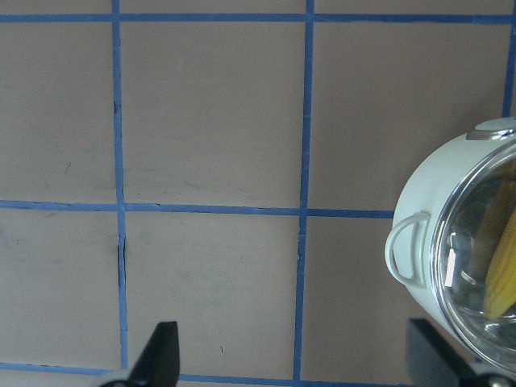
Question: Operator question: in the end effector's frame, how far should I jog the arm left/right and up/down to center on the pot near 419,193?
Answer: 0.153 m to the right / 0.034 m up

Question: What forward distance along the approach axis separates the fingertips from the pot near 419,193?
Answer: 0.232 m

